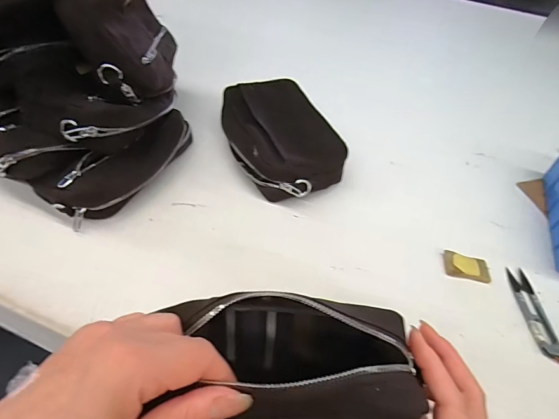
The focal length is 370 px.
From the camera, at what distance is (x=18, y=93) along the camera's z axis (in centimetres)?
39.1

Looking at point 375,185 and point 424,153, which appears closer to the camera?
point 375,185

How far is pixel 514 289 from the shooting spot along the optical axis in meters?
0.41

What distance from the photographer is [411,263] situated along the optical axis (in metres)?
0.43

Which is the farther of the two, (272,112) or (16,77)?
(272,112)

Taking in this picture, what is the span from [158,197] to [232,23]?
2.709ft

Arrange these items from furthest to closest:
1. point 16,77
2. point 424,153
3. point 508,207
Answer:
point 424,153 > point 508,207 > point 16,77

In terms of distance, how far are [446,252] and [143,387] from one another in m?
0.37

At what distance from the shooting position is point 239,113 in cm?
50.0

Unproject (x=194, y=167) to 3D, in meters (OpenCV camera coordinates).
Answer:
(-0.115, -0.056, 0.493)

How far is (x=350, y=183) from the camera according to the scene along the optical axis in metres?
0.50

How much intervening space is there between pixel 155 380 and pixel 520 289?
40.8 centimetres

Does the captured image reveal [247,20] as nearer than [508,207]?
No

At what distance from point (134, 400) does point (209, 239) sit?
0.26 meters

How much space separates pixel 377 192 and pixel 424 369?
0.30 metres

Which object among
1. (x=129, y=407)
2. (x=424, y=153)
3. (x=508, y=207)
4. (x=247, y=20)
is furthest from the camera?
(x=247, y=20)

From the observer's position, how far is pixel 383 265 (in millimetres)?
423

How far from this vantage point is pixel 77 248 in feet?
1.29

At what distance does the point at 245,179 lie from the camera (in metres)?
0.49

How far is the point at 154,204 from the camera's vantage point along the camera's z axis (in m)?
0.44

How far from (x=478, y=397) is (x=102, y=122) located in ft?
1.37

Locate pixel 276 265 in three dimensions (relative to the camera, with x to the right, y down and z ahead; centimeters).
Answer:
(-0.4, 5.9, 39.4)

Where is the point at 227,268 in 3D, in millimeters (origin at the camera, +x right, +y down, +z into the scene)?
(-54, 61, 381)
